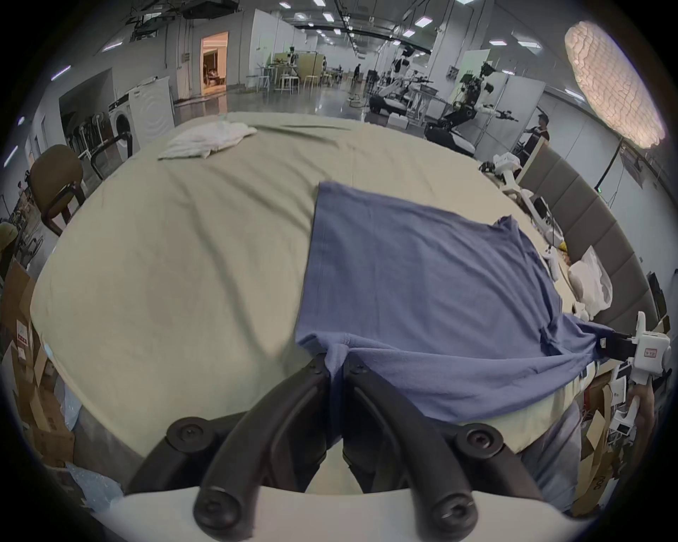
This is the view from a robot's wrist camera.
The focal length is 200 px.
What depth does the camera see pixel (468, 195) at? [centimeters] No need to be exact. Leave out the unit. 50
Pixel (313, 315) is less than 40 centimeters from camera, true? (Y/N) Y
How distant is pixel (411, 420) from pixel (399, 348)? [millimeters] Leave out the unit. 171
